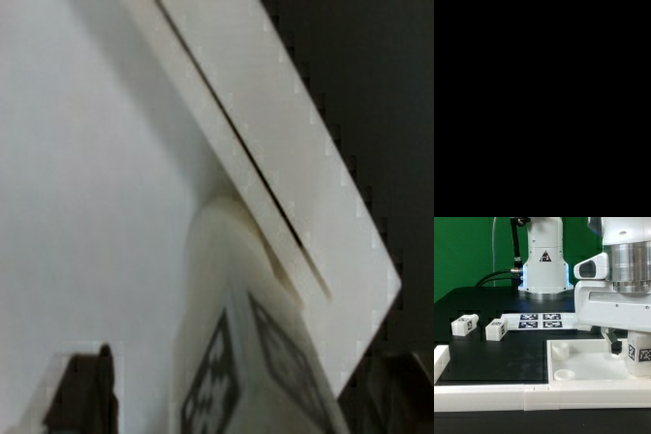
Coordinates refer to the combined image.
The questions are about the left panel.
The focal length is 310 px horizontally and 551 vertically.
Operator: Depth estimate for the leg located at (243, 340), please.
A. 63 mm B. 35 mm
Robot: A. 63 mm
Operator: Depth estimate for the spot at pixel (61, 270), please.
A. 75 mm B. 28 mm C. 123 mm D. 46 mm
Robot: C. 123 mm
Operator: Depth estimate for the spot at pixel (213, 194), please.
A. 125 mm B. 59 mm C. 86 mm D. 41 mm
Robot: A. 125 mm
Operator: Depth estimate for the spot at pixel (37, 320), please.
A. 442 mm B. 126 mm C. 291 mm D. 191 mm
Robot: B. 126 mm
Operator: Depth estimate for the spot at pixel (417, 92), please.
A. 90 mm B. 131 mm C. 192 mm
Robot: B. 131 mm
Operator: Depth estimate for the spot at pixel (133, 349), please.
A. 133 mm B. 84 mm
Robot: A. 133 mm
